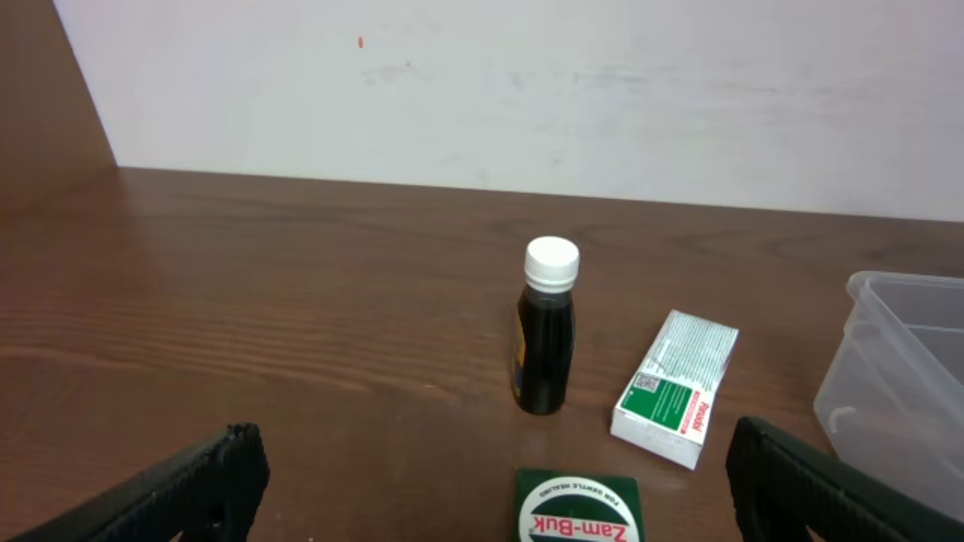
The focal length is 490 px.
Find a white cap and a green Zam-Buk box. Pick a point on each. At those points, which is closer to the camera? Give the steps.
White cap: at (550, 253), depth ≈ 26.7 cm
Green Zam-Buk box: at (574, 506), depth ≈ 23.6 cm
Compare the depths: 23.6 < 26.7
Closer: green Zam-Buk box
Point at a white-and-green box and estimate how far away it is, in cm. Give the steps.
Pixel: (665, 407)
Edges: (636, 375), (713, 399)
Apparent size = √((713 − 636)² + (399 − 375)²) = 81 px
Physical size ≈ 4.6 cm
Depth = focal length × physical size / apparent size = 490 × 4.6 / 81 = 27.8 cm
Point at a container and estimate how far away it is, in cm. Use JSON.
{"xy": [889, 405], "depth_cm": 25.1}
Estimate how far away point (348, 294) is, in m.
0.423
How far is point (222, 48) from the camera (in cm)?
55.7
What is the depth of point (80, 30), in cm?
56.4
